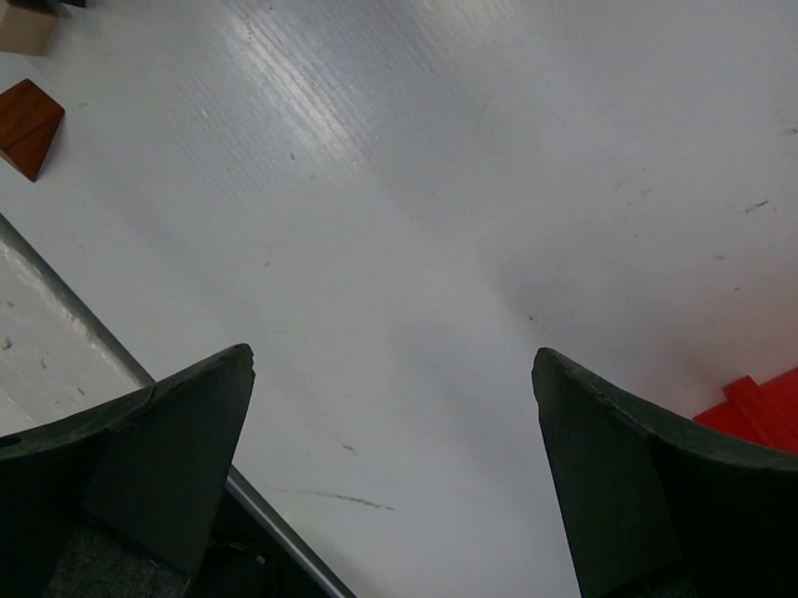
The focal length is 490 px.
Q: Is the reddish-brown block at 31,117 further left than the gripper is? Return a boolean.
A: true
Q: How far forward until the jaws are level with the reddish-brown block at 31,117? Answer in cm.
A: about 18.6cm
Q: Does the end effector need a leftward or rightward shift to align with the tan cube?
A: left
Q: How far ahead along the tool axis is the tan cube from the TCP? Answer in cm.
A: about 20.4cm
